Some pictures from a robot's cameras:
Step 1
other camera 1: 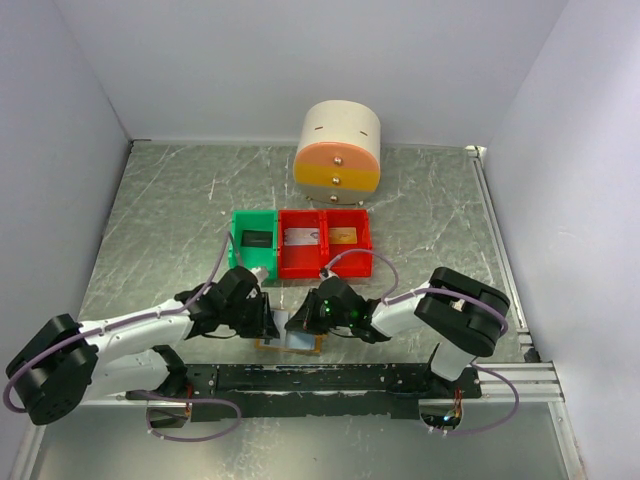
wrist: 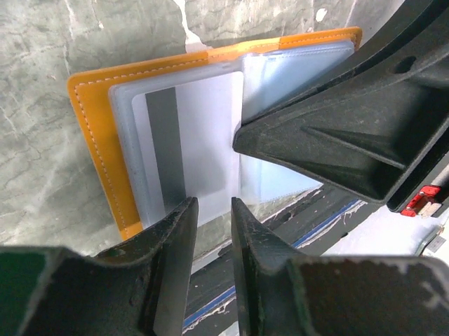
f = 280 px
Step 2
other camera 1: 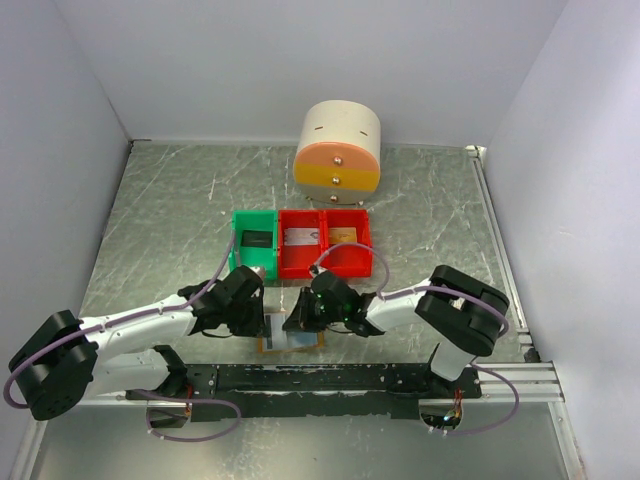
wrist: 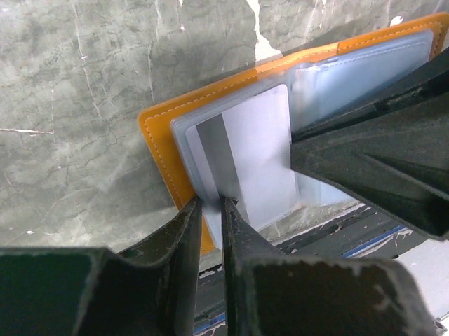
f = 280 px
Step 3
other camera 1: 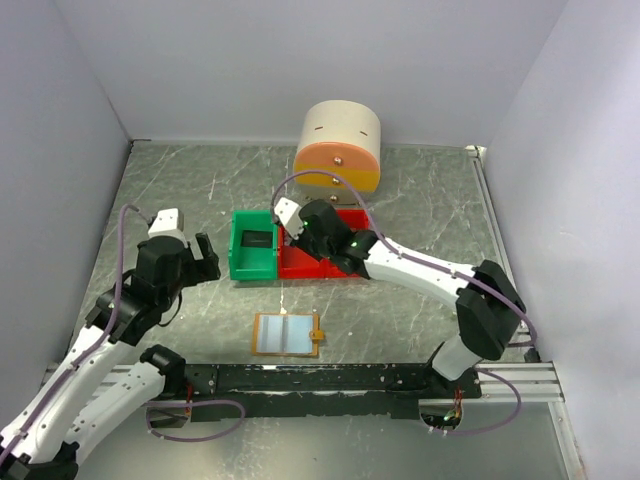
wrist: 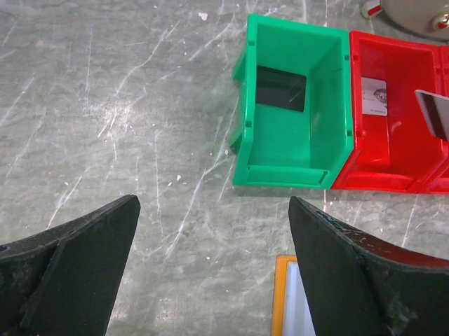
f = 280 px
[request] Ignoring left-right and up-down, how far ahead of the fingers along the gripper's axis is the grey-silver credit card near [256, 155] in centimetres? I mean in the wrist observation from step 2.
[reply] 1.6 centimetres
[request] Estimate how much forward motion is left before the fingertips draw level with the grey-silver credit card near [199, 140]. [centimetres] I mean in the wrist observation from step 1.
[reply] 1.5 centimetres
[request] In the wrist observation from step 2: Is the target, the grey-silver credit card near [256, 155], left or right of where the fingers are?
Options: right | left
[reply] right
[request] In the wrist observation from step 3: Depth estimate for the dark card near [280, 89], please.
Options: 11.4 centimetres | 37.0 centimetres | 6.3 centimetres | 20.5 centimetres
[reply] 37.0 centimetres
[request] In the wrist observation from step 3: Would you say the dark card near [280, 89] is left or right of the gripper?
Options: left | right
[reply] right
